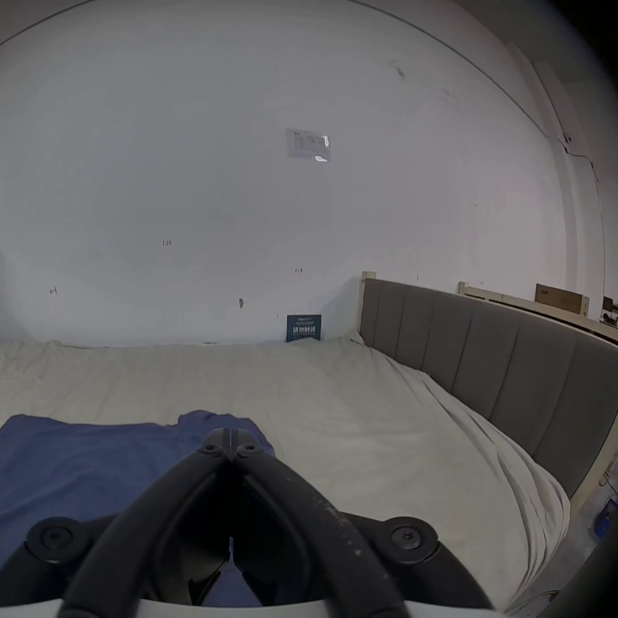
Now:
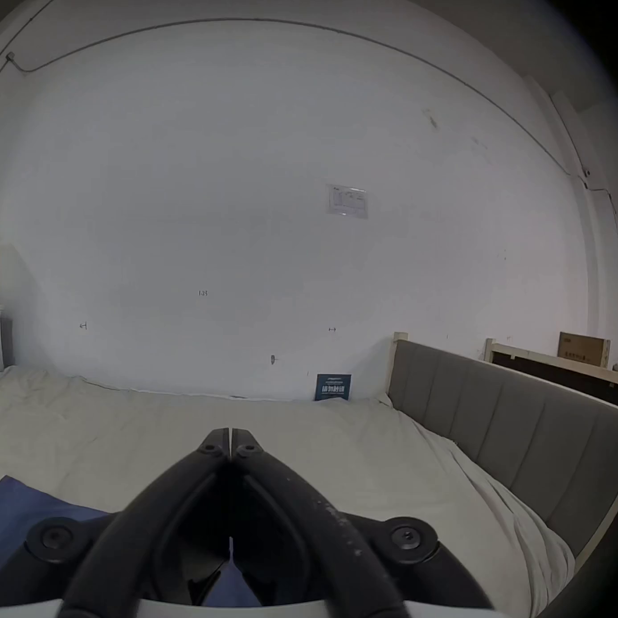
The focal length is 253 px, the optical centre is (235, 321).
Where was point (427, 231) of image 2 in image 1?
[393, 174]
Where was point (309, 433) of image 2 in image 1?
[280, 369]
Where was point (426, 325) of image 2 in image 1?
[395, 266]
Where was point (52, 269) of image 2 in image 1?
[18, 239]
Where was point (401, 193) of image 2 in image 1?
[365, 138]
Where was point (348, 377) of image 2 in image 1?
[318, 317]
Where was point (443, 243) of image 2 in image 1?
[410, 187]
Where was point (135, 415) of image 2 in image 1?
[108, 367]
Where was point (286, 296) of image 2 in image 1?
[250, 239]
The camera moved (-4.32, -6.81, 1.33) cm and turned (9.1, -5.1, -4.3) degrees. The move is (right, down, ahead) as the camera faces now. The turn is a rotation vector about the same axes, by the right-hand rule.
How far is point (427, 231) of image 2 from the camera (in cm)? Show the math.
Same point in image 1: (393, 174)
Lens distortion: too large to triangulate
Estimated depth ≈ 107.4 cm
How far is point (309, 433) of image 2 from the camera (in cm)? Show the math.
Same point in image 1: (280, 369)
Lens distortion: too large to triangulate
Estimated depth ≈ 78.1 cm
